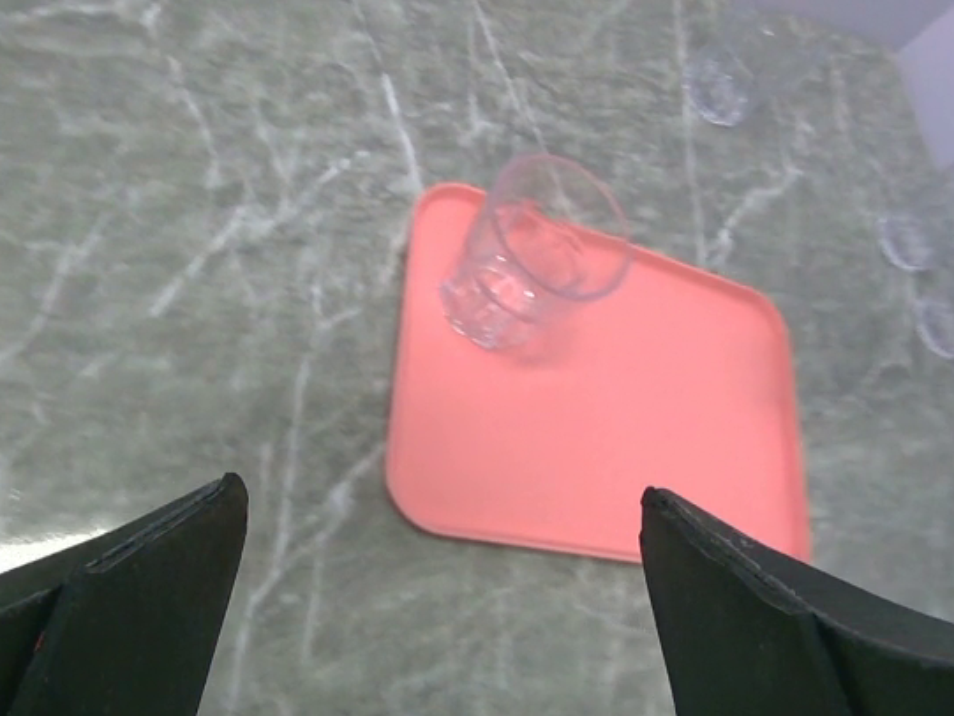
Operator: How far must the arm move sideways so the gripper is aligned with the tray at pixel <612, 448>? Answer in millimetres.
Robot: 95 mm to the right
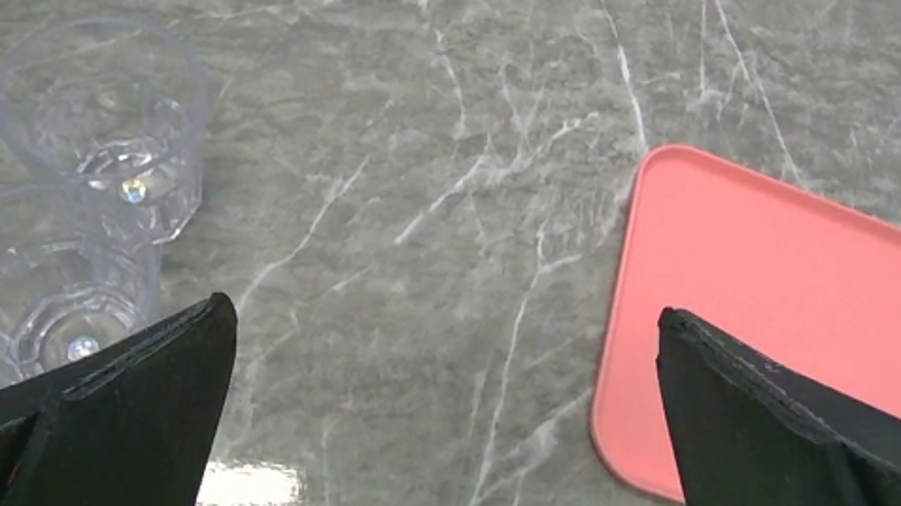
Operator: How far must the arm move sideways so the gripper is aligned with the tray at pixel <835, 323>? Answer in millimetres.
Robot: 228 mm to the right
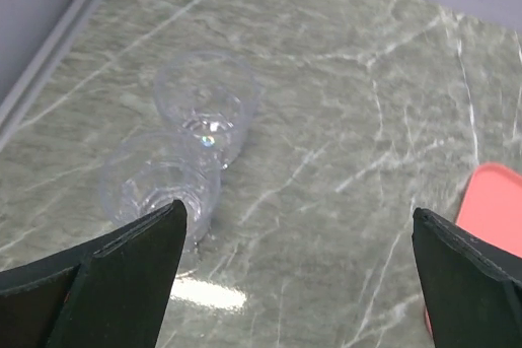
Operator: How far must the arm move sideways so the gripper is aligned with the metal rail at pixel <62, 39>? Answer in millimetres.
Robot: 274 mm to the left
